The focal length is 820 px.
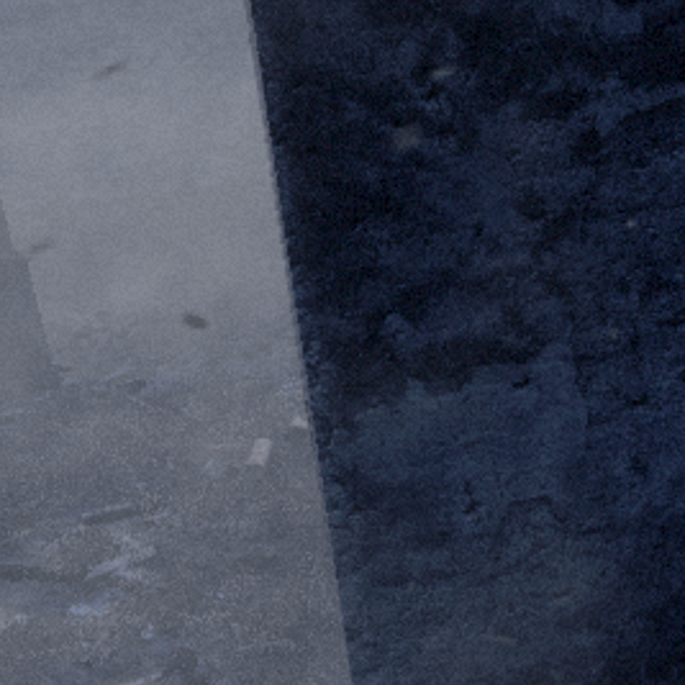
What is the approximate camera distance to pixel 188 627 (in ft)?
19.3

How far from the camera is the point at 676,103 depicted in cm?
341

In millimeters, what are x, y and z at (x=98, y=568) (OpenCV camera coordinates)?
(-2141, 2042, 7354)

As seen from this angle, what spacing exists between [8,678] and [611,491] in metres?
4.31

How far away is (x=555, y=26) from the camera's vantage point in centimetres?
331

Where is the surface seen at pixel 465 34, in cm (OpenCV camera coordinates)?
(50, -118, 329)

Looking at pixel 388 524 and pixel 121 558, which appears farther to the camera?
pixel 121 558

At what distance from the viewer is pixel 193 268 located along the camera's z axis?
23.5 m

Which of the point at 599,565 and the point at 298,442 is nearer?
the point at 599,565

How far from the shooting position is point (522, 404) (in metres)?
3.59

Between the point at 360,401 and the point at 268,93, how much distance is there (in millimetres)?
1276

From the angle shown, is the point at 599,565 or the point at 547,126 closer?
the point at 547,126

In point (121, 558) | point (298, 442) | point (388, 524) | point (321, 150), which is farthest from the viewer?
point (298, 442)

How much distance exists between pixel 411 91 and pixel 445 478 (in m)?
1.63

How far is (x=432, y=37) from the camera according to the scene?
328cm

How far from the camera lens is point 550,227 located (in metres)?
3.46

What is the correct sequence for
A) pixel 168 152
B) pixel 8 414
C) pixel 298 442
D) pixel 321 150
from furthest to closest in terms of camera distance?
pixel 168 152, pixel 8 414, pixel 298 442, pixel 321 150

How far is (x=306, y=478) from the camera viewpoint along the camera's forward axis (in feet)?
26.2

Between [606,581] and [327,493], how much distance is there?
1.44 meters

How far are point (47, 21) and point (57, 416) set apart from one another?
63.7ft

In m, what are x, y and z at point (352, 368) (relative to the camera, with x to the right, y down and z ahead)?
(0.06, 0.12, 3.50)

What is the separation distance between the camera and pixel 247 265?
23.6 m

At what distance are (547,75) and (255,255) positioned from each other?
2048 cm
